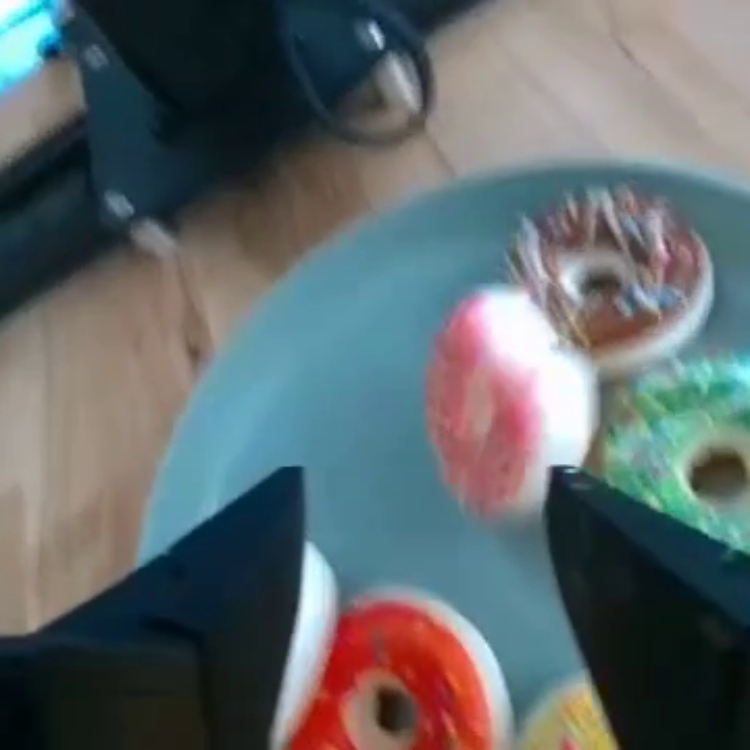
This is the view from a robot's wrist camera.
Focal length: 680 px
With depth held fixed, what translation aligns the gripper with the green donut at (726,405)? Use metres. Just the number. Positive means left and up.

[-0.063, 0.002]

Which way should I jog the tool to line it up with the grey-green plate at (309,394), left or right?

left

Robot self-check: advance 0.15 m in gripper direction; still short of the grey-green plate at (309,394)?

no

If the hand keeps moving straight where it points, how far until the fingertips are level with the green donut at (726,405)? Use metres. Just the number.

0.031

